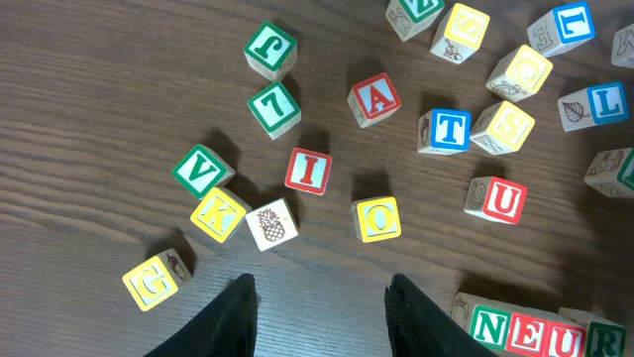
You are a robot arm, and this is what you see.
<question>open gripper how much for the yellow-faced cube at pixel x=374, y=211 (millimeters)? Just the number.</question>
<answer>32</answer>
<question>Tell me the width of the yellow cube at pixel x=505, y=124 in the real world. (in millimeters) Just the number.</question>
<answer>38</answer>
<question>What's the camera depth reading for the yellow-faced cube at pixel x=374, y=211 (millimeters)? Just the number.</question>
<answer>239</answer>
